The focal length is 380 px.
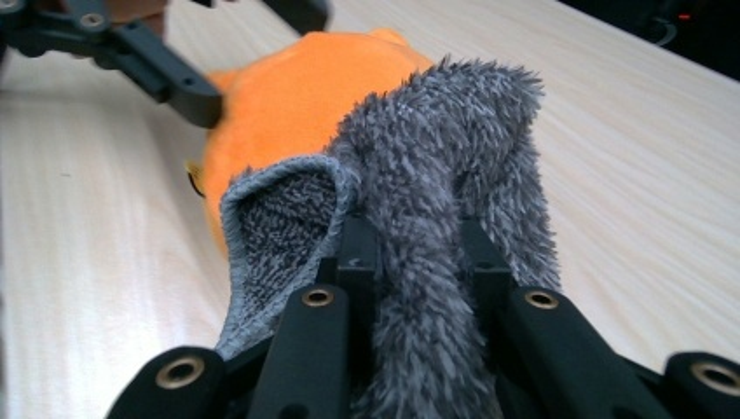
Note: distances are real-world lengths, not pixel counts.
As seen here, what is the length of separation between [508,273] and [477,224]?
19mm

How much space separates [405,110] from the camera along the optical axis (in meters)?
0.091

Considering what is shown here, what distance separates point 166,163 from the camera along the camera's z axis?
0.776 ft

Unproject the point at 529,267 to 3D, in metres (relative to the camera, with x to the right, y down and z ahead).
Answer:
(0.041, 0.015, 0.096)

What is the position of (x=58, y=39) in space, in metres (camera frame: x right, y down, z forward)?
(-0.111, -0.061, 0.134)

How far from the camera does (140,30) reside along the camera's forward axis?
0.131m

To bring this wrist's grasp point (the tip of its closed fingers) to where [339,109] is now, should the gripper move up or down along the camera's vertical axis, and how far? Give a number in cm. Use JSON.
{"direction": "up", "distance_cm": 3.8}

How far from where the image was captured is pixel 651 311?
19.4cm

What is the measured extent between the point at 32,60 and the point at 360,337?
38.0cm

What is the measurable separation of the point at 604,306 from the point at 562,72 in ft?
0.848

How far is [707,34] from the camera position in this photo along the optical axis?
143.2 cm

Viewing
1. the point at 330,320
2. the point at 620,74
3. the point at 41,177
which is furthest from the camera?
the point at 620,74

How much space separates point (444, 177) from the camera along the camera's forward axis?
0.088 m

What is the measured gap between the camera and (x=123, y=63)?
13.2 cm

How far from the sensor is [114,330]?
0.165m

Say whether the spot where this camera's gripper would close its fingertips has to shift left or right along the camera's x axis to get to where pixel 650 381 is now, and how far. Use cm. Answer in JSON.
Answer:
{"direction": "right", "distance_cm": 3.5}

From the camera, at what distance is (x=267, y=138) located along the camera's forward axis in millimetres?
122

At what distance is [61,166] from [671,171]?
408 mm

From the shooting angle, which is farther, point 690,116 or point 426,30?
point 426,30

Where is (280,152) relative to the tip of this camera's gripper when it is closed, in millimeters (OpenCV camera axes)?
(-37, -24, 6)

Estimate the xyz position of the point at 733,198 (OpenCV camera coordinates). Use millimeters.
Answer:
(251, -8, 260)

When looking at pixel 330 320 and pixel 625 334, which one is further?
pixel 625 334

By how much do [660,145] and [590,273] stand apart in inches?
6.41

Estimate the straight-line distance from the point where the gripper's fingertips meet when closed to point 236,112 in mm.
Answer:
70

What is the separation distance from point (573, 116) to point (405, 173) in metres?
0.288

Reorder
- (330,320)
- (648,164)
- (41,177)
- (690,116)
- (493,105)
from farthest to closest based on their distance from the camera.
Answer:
(690,116) > (648,164) > (41,177) > (493,105) > (330,320)

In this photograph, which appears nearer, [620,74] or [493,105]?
[493,105]
